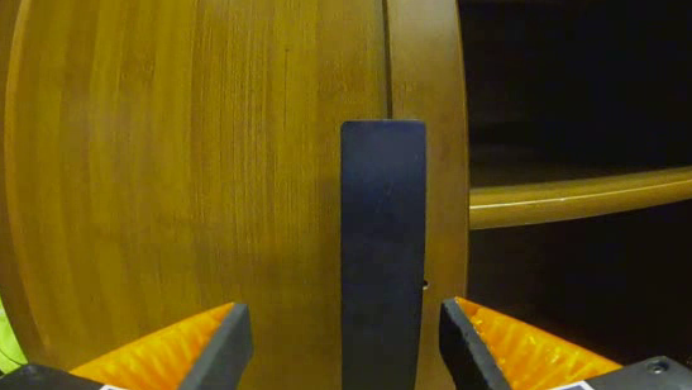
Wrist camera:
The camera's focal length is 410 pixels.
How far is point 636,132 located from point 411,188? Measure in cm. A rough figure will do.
About 38 cm.
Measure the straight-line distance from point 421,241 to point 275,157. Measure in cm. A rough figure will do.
About 8 cm.
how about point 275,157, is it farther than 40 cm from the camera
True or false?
False.
